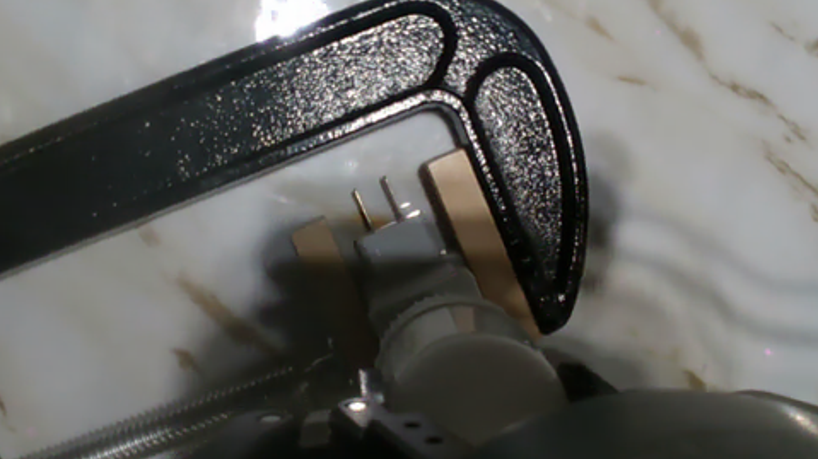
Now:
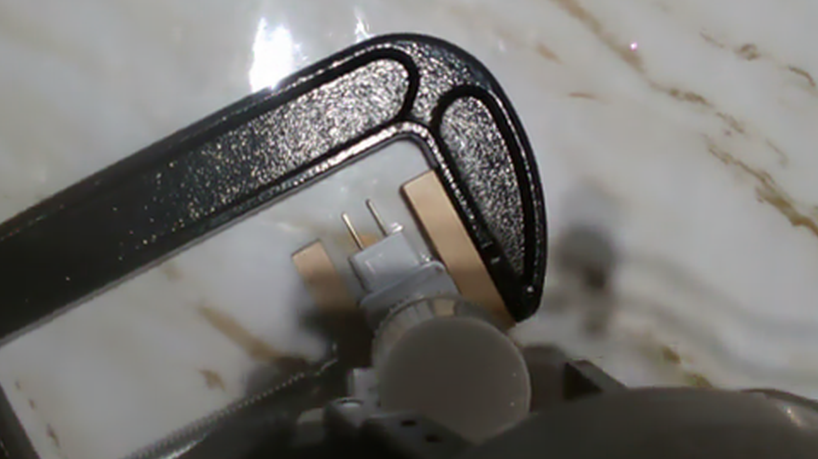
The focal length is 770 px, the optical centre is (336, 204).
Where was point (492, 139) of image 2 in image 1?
[535, 119]
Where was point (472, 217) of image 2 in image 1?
[503, 208]
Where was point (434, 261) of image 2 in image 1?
[453, 255]
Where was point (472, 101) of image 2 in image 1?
[515, 73]
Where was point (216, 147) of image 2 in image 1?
[214, 99]
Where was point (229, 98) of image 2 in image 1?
[233, 44]
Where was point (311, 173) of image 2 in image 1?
[322, 139]
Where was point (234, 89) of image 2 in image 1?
[237, 36]
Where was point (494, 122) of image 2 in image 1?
[539, 99]
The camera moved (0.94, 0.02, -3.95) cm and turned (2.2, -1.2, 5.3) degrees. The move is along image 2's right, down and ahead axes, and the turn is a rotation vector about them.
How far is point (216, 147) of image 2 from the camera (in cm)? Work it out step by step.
In image 1: (214, 99)
Lens distortion: small
Without the rotation = (214, 99) rotated by (-2.2, 1.2, -5.3) degrees = (223, 140)
Shift in x = 223 − 216 = 7 px, too small to triangulate
Depth ≈ 33.6 cm
